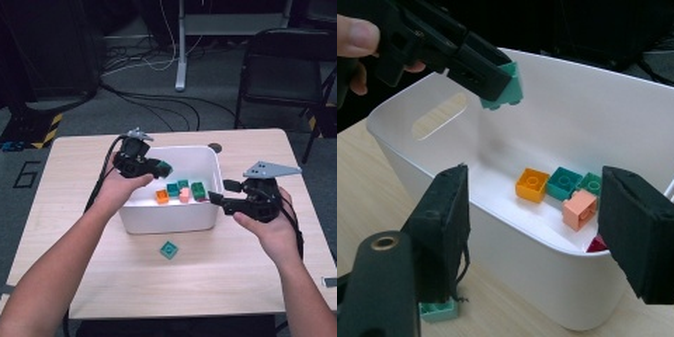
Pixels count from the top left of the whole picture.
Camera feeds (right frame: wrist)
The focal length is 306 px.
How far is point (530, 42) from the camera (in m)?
1.751
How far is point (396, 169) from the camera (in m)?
0.282
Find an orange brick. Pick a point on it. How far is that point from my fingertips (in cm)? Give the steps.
Where the fingertips would meet: pixel (531, 185), depth ≈ 11.2 cm
Orange brick: pixel (533, 184), depth ≈ 36.1 cm
Forward = object depth − fingertip depth = 36.1 − 11.2 = 24.9 cm
Right of the fingertips ≈ 2.1 cm
Down from the fingertips ≈ 1.3 cm
Total distance = √(forward² + right² + down²) = √(24.9² + 2.1² + 1.3²) = 25.0 cm
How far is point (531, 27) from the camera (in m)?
1.709
